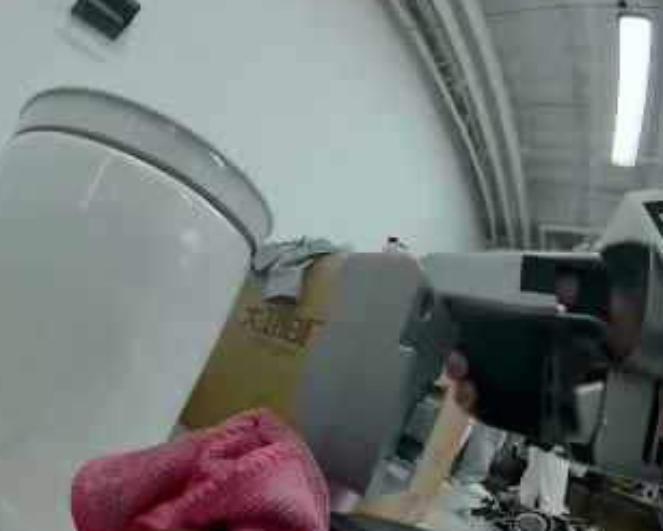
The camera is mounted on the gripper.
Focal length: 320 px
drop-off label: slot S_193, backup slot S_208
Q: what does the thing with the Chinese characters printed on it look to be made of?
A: It looks like cardboard.
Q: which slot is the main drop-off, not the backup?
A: Slot S_193
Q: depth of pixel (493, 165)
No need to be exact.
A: 283 centimetres, roughly.
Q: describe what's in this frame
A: A tilted indoor view with a pink cloth in the foreground, a big glossy white rounded object on the left, a box with Chinese characters behind them, and grey and black equipment on the right.
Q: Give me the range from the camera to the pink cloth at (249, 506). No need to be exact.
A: Roughly 7 centimetres.
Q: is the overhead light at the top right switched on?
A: Yes, it's lit.
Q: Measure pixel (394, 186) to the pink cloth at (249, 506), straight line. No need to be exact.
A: That's roughly 209 centimetres.
